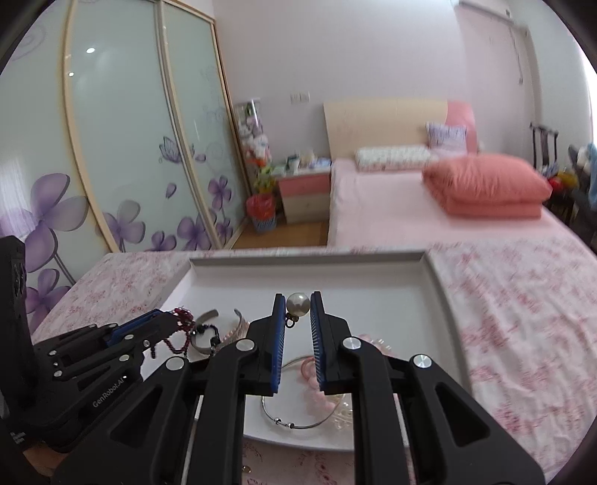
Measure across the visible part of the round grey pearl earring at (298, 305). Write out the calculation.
Physical span ≈ 1.3 cm
Edge pixels: (298, 292), (298, 316)
Span in pixels = 316 - 292 = 24 px
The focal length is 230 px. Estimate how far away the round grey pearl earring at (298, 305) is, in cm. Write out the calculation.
Depth = focal length * physical span / span in pixels = 230 * 1.3 / 24 = 12.5 cm
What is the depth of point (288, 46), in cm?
151.6
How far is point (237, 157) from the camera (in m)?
2.074
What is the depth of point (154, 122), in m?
1.041
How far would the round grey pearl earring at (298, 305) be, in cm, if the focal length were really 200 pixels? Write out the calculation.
Depth = focal length * physical span / span in pixels = 200 * 1.3 / 24 = 10.8 cm
